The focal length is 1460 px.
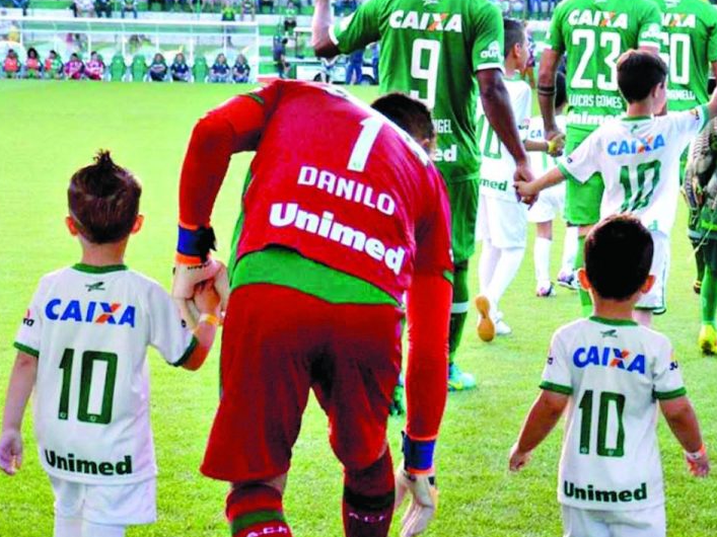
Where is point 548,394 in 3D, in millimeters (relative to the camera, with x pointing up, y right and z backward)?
(-364, 546, -4152)

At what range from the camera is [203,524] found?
5697 millimetres

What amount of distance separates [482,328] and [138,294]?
547 cm

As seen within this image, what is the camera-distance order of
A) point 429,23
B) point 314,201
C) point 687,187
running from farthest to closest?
point 687,187 > point 429,23 > point 314,201

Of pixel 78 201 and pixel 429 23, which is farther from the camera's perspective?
pixel 429 23

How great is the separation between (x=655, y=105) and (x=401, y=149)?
12.1ft

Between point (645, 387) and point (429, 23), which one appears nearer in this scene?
point (645, 387)

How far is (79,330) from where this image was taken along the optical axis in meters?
4.22

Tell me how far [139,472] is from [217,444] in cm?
33

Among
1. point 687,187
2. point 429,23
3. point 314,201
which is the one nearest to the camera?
point 314,201

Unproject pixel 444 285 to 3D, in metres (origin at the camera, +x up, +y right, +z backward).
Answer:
(-0.05, 0.26, -4.34)

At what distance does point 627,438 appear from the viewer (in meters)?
4.10

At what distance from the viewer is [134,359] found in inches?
166

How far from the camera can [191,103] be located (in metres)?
29.5

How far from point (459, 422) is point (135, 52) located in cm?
3170

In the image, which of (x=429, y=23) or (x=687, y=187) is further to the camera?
(x=687, y=187)

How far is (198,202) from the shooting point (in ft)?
13.2

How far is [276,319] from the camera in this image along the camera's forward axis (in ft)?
13.0

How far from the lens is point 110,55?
3759 cm

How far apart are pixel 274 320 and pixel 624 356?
1.01 meters

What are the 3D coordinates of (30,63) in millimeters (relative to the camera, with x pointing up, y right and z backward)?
(5042, -8018, -37022)

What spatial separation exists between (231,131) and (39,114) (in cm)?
2246

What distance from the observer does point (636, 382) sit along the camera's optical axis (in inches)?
162
